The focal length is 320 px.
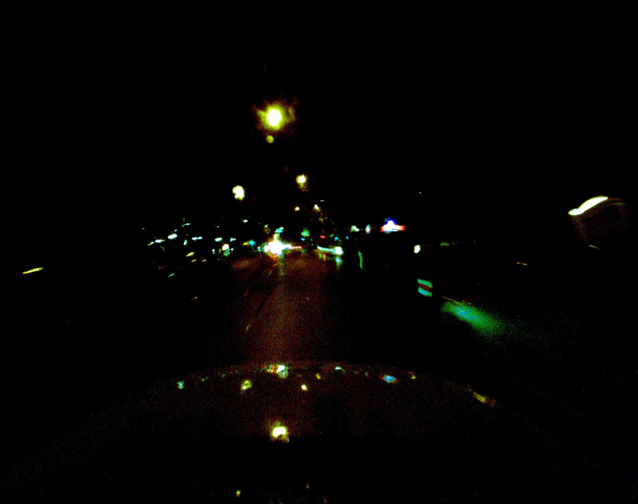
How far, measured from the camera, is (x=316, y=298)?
8607 millimetres

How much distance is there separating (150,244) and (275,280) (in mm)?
23219

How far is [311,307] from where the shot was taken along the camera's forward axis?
24.4ft

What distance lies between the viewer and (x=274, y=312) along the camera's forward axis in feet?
23.0

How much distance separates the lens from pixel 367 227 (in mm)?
40716

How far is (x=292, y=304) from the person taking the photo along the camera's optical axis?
25.8 ft

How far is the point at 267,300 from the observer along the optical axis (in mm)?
8429

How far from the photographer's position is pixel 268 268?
1921 centimetres

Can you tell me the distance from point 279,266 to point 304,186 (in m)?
22.2

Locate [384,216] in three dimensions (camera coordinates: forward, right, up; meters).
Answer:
(33.50, 6.73, 3.58)

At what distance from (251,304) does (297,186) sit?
39.9m

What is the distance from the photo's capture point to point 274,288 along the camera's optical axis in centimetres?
1070

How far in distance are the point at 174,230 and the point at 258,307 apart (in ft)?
188

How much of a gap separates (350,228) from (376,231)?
9.15 metres

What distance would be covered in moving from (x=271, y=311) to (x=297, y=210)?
158ft

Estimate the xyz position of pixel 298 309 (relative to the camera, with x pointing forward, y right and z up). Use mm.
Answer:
(7268, -473, -1292)

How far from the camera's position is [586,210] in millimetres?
14580

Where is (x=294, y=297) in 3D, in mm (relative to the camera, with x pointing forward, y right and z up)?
(8860, -690, -1243)
